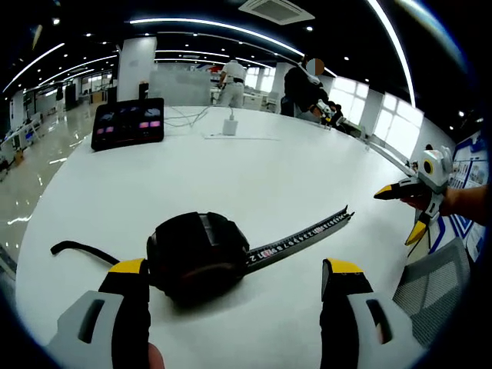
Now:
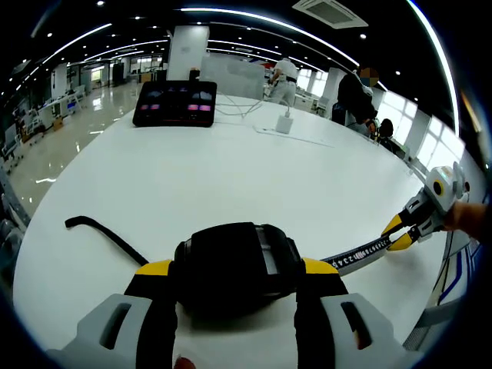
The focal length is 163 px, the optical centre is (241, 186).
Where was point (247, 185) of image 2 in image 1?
[200, 188]
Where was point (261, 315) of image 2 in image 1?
[233, 294]
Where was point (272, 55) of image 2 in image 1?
[219, 58]
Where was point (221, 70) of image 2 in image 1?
[169, 80]
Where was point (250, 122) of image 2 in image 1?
[199, 130]
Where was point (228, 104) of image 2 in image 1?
[177, 117]
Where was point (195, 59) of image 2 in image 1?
[144, 72]
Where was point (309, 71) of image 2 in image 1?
[257, 69]
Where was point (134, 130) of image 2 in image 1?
[94, 154]
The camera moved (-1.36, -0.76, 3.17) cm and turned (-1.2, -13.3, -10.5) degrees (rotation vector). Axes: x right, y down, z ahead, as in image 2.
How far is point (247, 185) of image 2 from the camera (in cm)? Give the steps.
In image 1: (200, 188)
Lens distortion: small
Corrected for the turn = (200, 188) rotated by (1.2, 13.3, 10.5) degrees = (239, 181)
Parallax in x = 239 - 247 = -8 px, too small to triangulate
Depth ~ 24.8 cm
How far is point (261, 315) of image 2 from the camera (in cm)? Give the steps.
In image 1: (233, 294)
Lens distortion: too large to triangulate
Depth ~ 11.0 cm
